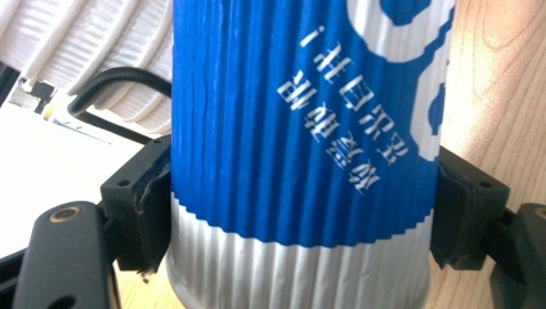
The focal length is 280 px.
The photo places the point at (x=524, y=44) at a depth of 14 cm.
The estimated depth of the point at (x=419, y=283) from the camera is 7 cm.
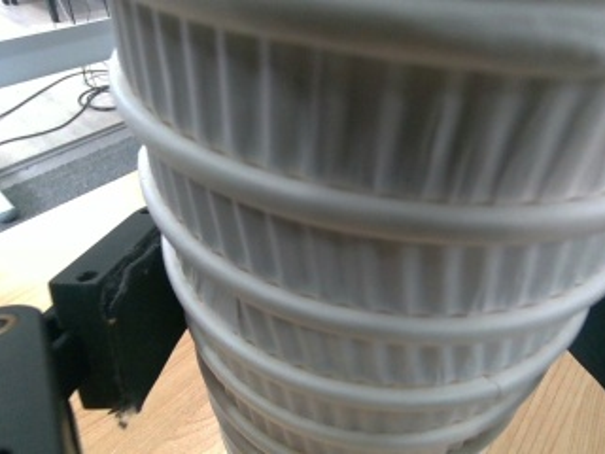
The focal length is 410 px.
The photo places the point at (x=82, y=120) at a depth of 187 cm.
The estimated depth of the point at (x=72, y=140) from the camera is 173 cm.
